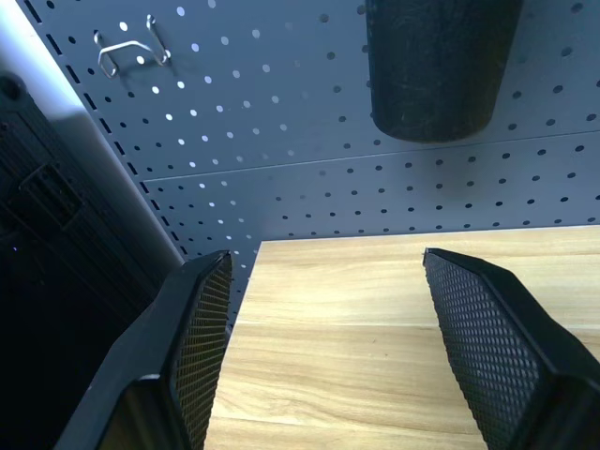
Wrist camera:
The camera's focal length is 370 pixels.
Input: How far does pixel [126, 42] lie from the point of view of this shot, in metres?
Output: 0.285 m.
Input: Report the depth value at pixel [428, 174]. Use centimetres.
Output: 32.4 cm.
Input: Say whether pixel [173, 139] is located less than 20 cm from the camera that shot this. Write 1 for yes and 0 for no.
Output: 0
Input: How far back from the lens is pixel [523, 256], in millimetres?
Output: 313 mm.
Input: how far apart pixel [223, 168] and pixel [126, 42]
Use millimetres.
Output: 132 mm.
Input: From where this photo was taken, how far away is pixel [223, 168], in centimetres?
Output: 36.4 cm.
